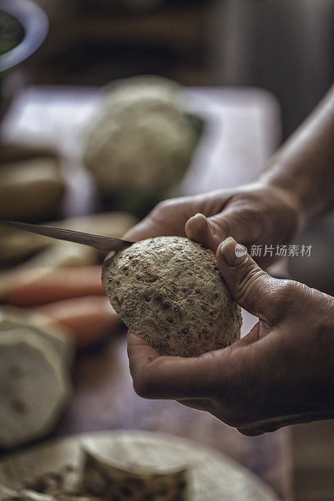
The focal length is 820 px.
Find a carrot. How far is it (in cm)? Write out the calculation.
Pixel: (84, 318)
Opposite edges: (35, 308), (120, 325)
Apparent size = sqrt((120 - 35)^2 + (325 - 308)^2) = 87 px
Physical size: about 7.5 cm
Distance = focal length * physical size / apparent size = 820 * 7.5 / 87 = 70.7 cm
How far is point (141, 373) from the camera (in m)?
0.37
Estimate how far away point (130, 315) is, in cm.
37.3
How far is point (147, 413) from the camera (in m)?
0.64
